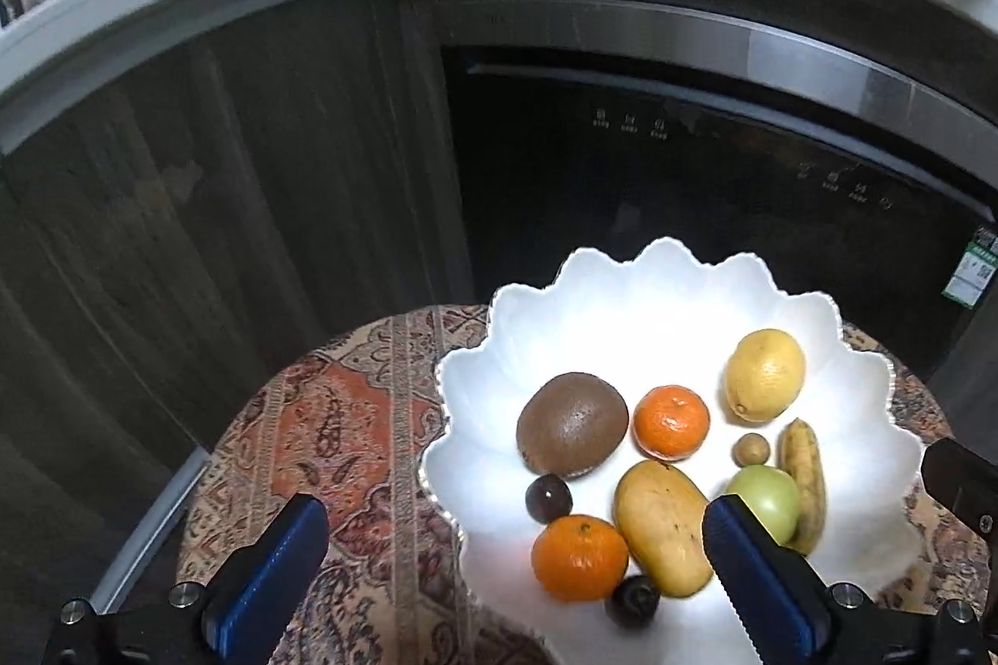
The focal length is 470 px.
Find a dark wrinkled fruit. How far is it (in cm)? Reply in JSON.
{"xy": [548, 500], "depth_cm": 24.0}
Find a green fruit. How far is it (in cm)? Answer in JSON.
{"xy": [766, 489], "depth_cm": 20.8}
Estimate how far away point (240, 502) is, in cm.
27.2
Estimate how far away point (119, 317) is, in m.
0.250
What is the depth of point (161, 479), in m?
0.324
